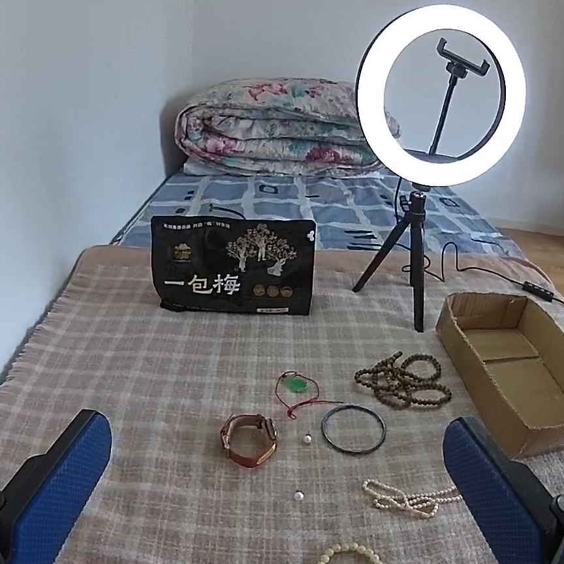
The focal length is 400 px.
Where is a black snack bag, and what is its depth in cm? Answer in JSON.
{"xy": [207, 262], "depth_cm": 57.4}
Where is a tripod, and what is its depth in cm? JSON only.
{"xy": [458, 68], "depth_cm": 40.6}
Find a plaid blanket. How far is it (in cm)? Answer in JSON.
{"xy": [193, 553], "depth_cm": 29.8}
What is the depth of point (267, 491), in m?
0.357
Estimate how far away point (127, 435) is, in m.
0.402
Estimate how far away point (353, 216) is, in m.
1.023
